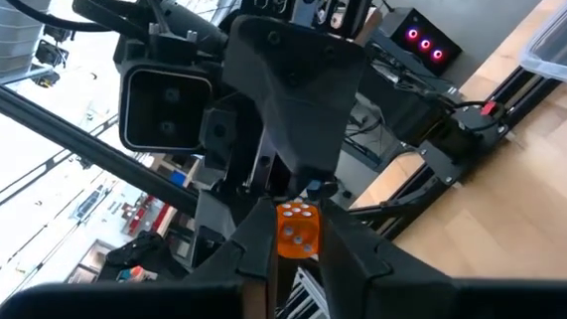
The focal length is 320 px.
Q1. Looking at this photo, what's the depth of pixel (288, 9)? In cm, please. Just the number.
A1. 15.6

Q2. Determine whether the small translucent orange die is positioned at a distance of less than 20 cm from the camera. Return a boolean. Write 'unknown' for anything that's not in the picture.
A2. True

